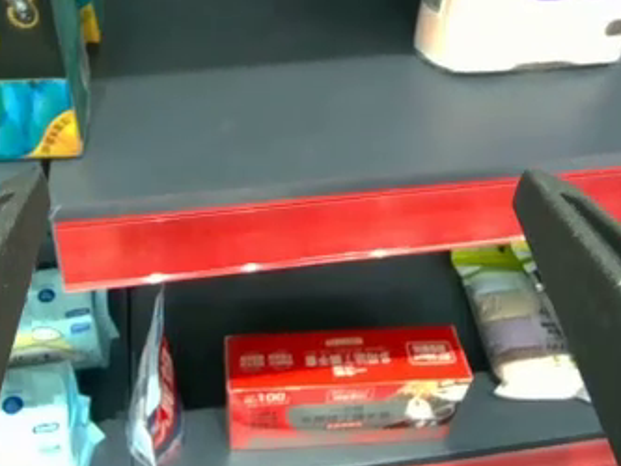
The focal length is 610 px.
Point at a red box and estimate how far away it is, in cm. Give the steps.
Location: (349, 390)
Edges: (225, 393), (471, 379)
Size in the image = sqrt((471 - 225)^2 + (393 - 379)^2) = 246 px
Actual size: about 23.9 cm
Depth = focal length * actual size / size in the image = 610 * 23.9 / 246 = 59.3 cm
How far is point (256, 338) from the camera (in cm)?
62.8
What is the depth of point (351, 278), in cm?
84.1
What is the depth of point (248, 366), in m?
0.603
